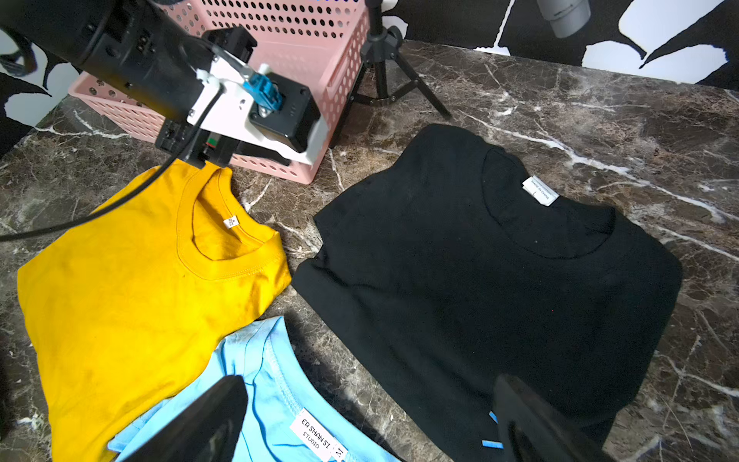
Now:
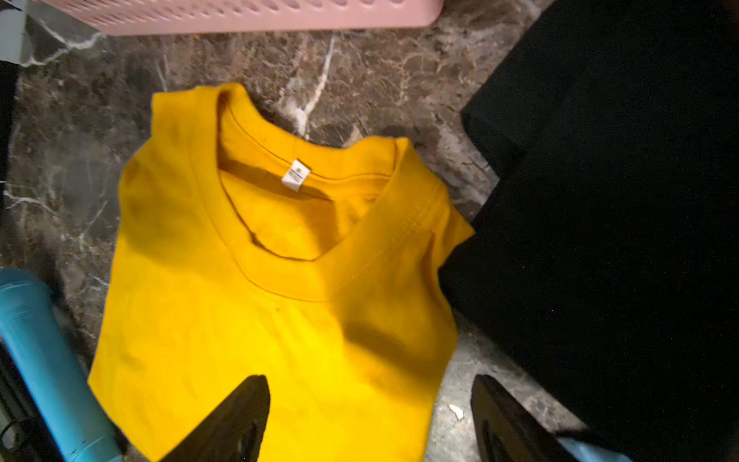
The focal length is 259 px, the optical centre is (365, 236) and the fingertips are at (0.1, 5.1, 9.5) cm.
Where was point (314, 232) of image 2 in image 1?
[223, 249]
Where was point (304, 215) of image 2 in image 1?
[223, 241]
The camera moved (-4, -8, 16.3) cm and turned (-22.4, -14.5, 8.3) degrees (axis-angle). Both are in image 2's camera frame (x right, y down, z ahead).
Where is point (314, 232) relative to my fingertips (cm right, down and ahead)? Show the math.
Match in image 1: (223, 249)
Lens distortion: small
Without the rotation = (223, 249) rotated by (22.4, 14.5, -8.3) degrees = (292, 163)
Parallax in y = 163 - 232 = -69 px
Pixels from centre = 163 - 236 = -73 px
Depth = (focal length * move down - pixels from centre * move ahead) / parallax = (259 * (-8) - (-73) * 16.3) / (-69) = (-2072 - (-1189.9)) / (-69) = -882.1 / (-69) = 12.8 cm
Right of the camera = (x - centre x) * depth / focal length = (314 - 365) * 12.8 / 259 = -2.5 cm
Down from the camera = (y - centre y) * depth / focal length = (232 - 236) * 12.8 / 259 = -0.2 cm
From the fingertips = (right, down, depth) - fingertips = (-2.5, -0.2, 12.8) - (0.1, 5.1, 9.5) = (-2.6, -5.3, 3.3) cm
Between the fingers? no
